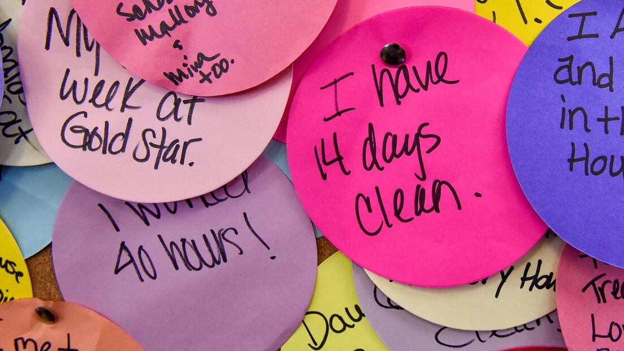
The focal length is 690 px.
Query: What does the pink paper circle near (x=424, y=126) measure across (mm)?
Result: That'd be about 99 mm.
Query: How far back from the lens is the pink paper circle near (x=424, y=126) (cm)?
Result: 24.3 cm from the camera.
